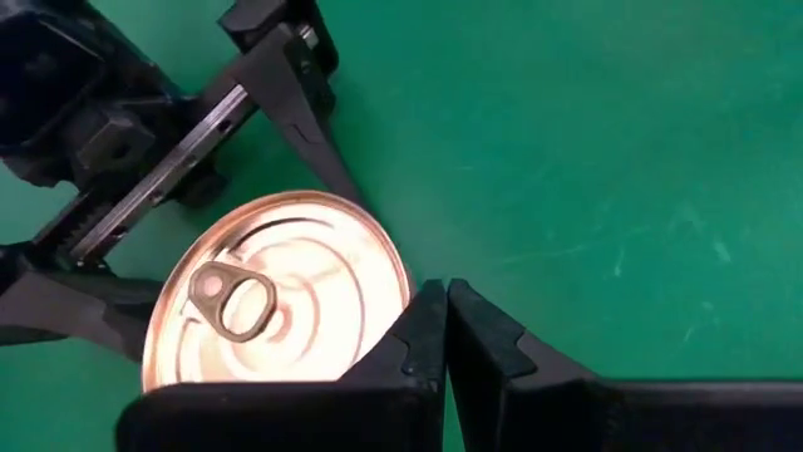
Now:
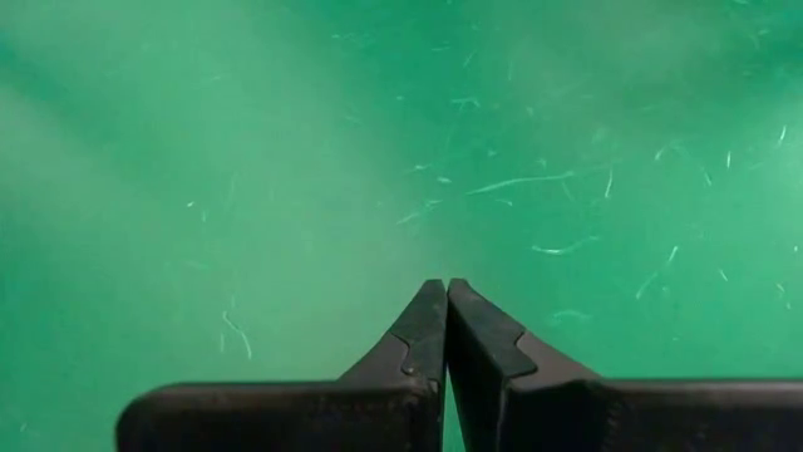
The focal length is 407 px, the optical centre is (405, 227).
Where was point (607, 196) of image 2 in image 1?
[617, 271]
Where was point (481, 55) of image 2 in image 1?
[483, 114]
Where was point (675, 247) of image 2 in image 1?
[690, 330]
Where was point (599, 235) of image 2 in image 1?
[609, 315]
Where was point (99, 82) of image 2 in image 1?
hidden
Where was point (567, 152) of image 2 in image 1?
[574, 222]
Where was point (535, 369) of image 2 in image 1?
on the gripper
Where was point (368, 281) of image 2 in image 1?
hidden
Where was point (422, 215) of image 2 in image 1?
hidden
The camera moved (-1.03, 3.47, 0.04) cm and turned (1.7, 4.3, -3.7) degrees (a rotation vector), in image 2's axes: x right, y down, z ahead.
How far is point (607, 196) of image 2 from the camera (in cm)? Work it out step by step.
Same point in image 1: (617, 271)
Lens distortion: small
Without the rotation = (617, 271) rotated by (-1.7, -4.3, 3.7) degrees = (577, 294)
Disparity in y = 294 - 196 = 98 px
Pixels from centre = 294 - 227 = 67 px
Depth = (focal length × move down - pixels from centre × move ahead) / disparity = (407 × 3.47 - 67 × 0.04) / 98 = (1412.29 - 2.68) / 98 = 1409.61 / 98 = 14.4 cm
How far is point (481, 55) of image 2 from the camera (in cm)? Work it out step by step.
Same point in image 1: (483, 114)
Lens distortion: small
Without the rotation = (483, 114) rotated by (-1.7, -4.3, 3.7) degrees = (458, 132)
Disparity in y = 132 - 55 = 77 px
Pixels from centre = 132 - 227 = -95 px
Depth = (focal length × move down - pixels from centre × move ahead) / disparity = (407 × 3.47 - (-95) × 0.04) / 77 = (1412.29 - (-3.8)) / 77 = 1416.09 / 77 = 18.4 cm
